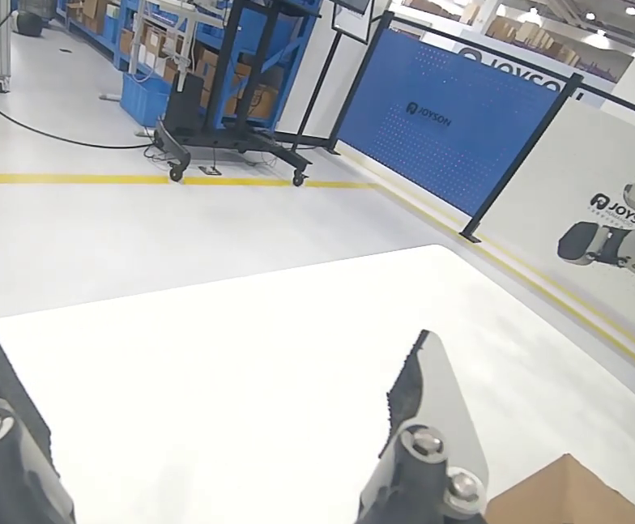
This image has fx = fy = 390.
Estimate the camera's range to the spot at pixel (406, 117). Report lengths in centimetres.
355.6 centimetres
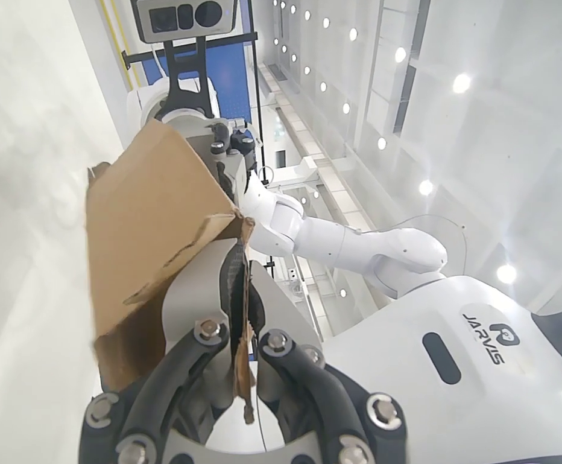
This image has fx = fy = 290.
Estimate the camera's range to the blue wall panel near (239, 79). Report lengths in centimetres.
278.7 centimetres
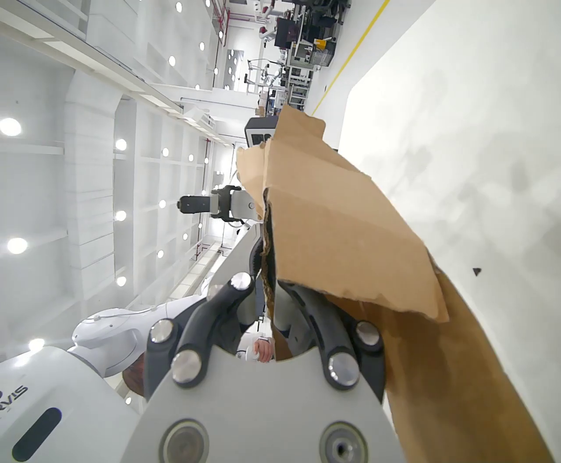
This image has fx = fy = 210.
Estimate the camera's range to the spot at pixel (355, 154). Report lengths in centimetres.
47.0 centimetres
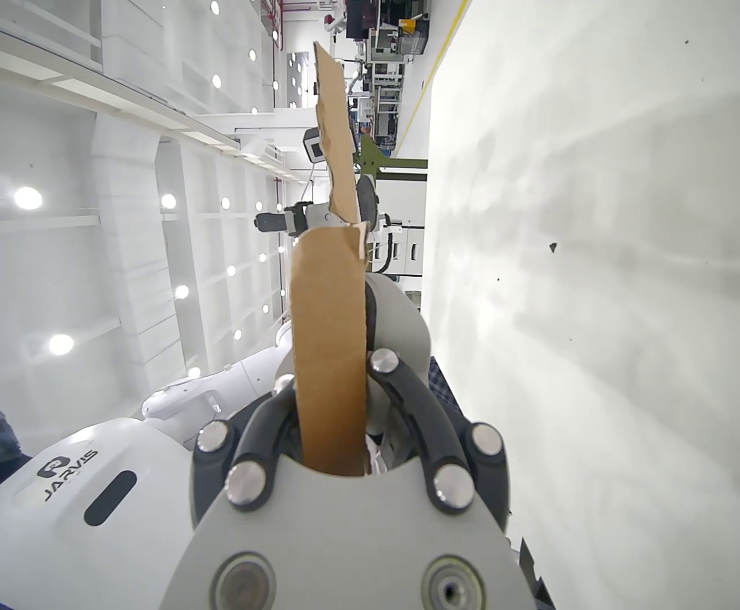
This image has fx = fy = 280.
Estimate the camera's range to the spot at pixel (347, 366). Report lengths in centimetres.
8.2 centimetres
